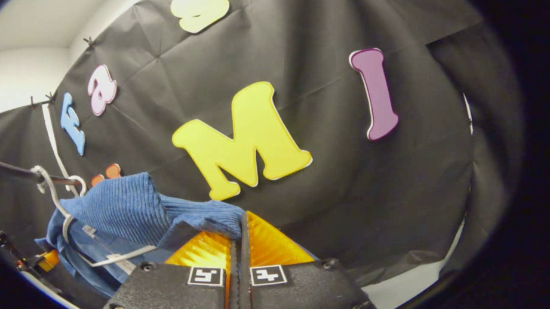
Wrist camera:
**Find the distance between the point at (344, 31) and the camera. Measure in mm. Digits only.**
430

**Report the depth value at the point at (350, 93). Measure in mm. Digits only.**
480

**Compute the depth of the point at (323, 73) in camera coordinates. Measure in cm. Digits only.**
47.5

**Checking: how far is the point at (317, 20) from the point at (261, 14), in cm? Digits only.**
18.3

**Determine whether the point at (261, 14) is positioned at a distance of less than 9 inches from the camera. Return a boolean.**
false

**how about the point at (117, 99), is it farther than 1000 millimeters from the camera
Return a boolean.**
false

